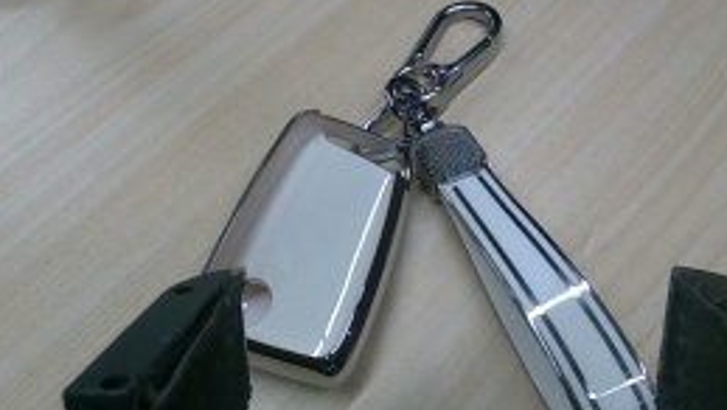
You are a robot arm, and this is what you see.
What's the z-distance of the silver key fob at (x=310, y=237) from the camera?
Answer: It's about 15.0 cm away.
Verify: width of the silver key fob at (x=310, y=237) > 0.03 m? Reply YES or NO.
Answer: YES.
